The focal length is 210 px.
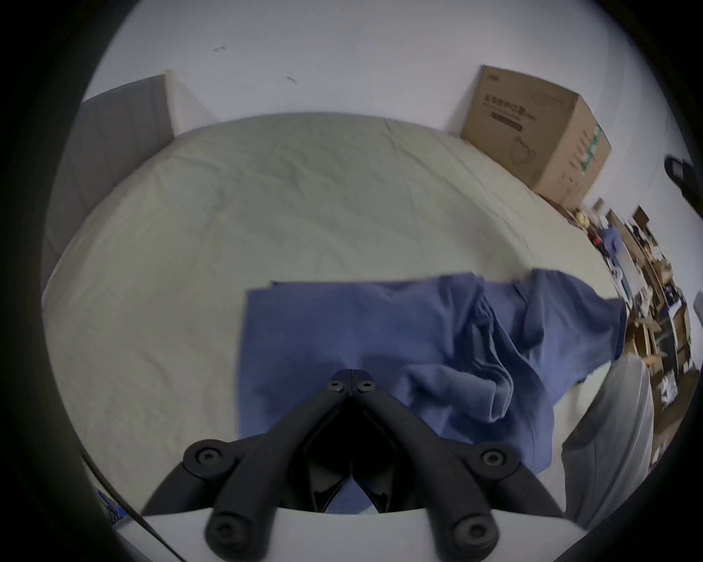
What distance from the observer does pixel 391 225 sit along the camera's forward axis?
24.4 centimetres

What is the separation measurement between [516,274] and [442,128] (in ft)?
3.567

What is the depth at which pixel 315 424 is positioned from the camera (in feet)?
0.209

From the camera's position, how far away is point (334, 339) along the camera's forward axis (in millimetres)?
148

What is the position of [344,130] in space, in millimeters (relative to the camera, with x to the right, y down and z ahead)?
(-22, -455, 515)

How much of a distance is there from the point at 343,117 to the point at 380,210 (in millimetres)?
701

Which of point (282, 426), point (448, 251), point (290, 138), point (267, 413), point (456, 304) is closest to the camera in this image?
point (282, 426)

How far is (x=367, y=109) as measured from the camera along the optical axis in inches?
30.23

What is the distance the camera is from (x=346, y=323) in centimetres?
15.7

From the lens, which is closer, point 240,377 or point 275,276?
point 240,377

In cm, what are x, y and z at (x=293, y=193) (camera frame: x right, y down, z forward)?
(-8.0, -12.1, 26.3)

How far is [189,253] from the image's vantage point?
0.182m

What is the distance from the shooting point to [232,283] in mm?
169

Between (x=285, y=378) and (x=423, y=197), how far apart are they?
309mm

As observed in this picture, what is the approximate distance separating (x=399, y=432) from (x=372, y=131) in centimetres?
72.3

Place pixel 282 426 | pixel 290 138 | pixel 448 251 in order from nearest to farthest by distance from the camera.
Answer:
pixel 282 426, pixel 448 251, pixel 290 138

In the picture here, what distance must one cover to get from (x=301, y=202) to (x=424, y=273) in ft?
0.570

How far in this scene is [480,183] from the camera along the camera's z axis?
407 mm

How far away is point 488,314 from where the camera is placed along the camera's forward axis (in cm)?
16.1

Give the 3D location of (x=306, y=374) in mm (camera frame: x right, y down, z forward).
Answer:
(-31, 63, 130)

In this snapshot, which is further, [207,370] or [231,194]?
[231,194]

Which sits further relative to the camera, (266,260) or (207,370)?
(266,260)

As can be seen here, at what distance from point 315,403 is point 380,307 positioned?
0.102 meters
